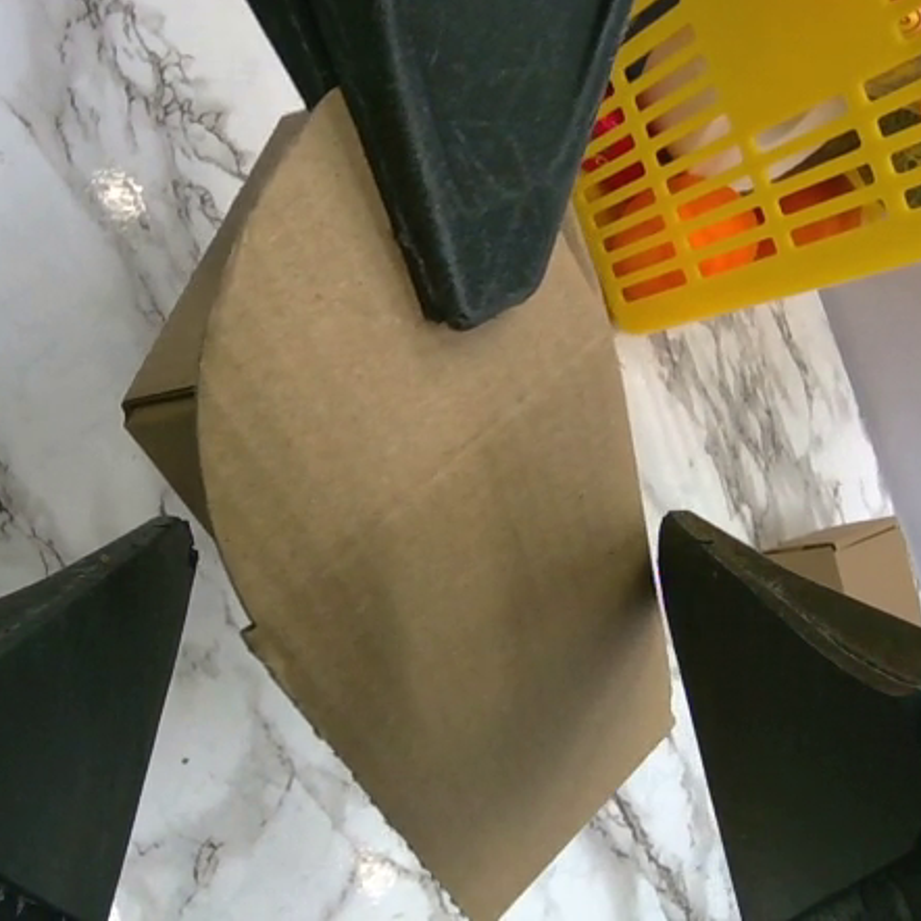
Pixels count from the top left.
* **the yellow basket at (849,98) sideways distance from gripper (cm):** right: 16.6
* **fingers to the yellow basket at (849,98) forward along the tool axis (cm):** 22.6
* **the paper box at (413,488) fingertip range (cm):** 5.5
